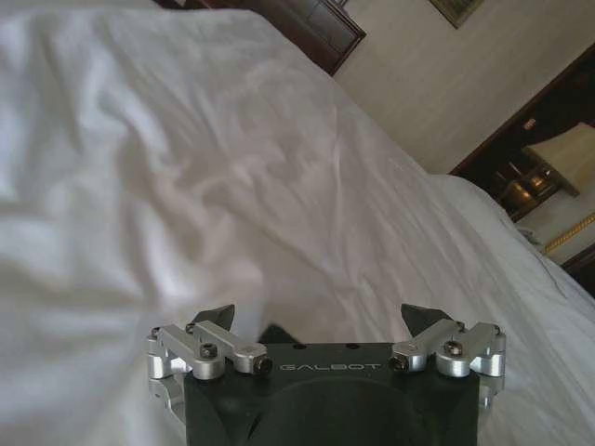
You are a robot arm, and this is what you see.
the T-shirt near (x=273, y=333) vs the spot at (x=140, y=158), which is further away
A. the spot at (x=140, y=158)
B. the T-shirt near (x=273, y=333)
A. the spot at (x=140, y=158)

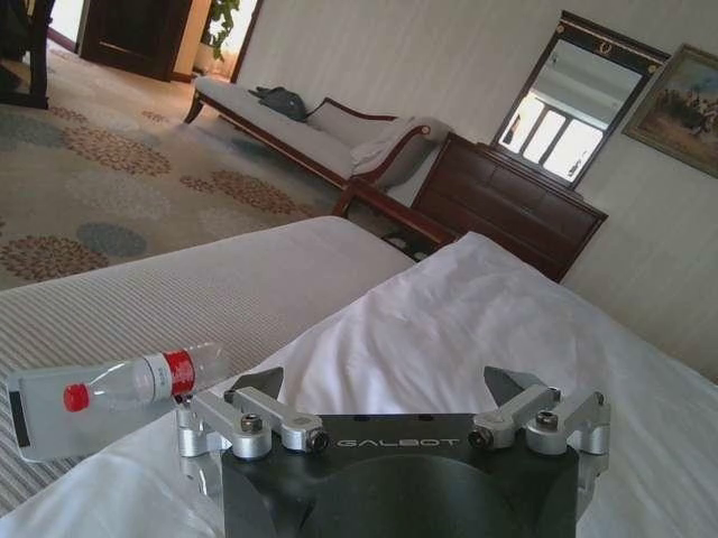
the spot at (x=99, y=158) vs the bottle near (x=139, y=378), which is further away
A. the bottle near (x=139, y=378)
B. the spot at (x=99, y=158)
B. the spot at (x=99, y=158)

